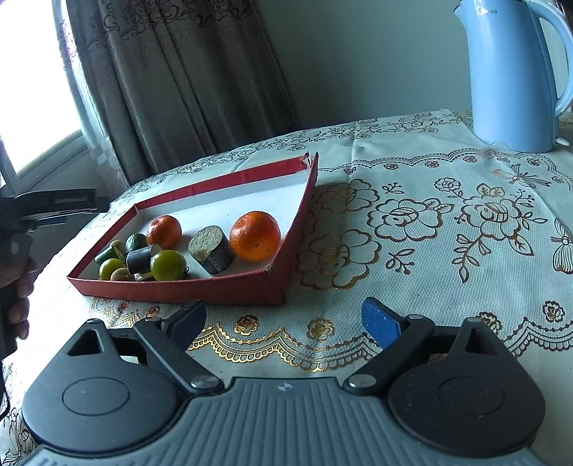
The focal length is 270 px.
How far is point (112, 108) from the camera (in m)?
0.662
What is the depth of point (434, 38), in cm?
64.0
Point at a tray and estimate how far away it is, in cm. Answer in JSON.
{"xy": [179, 285], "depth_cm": 18.9}
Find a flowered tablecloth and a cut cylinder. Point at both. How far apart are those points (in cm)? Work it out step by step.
Flowered tablecloth: at (430, 233), depth ≈ 19.1 cm
Cut cylinder: at (211, 249), depth ≈ 21.8 cm
Difference across the image ≈ 17.7 cm
Depth difference = 21.8 - 19.1 = 2.7 cm
Distance = √(difference across the image² + depth difference²) = √(17.7² + 2.7²) = 17.9 cm
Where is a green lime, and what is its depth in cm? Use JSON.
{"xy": [167, 264], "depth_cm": 22.7}
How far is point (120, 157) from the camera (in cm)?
73.5
